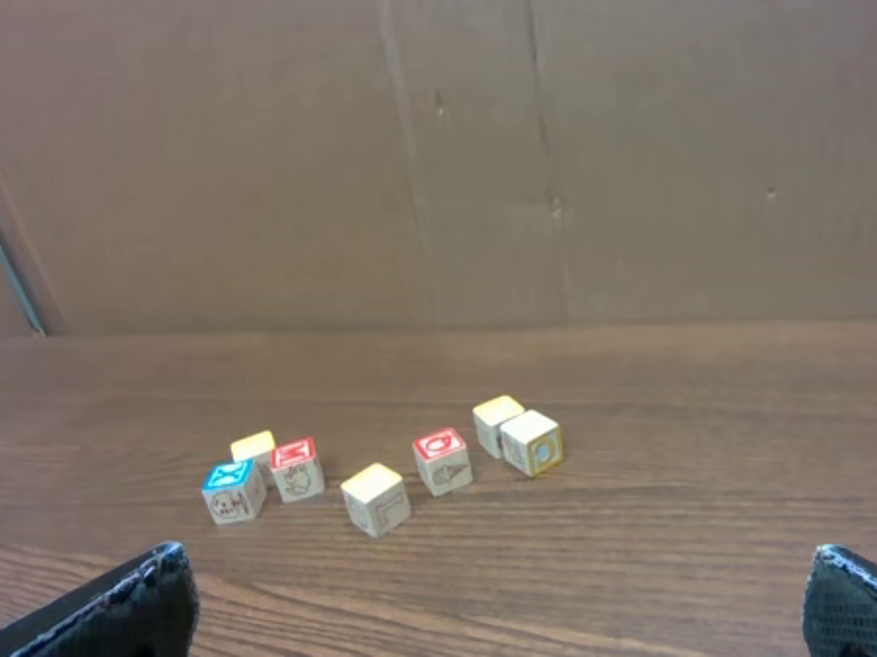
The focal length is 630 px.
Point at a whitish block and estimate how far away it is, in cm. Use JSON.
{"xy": [494, 411], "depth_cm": 45.5}
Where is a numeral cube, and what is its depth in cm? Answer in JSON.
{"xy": [236, 488], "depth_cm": 42.3}
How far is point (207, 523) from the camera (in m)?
0.439
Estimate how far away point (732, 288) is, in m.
0.587
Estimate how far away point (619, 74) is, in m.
0.541
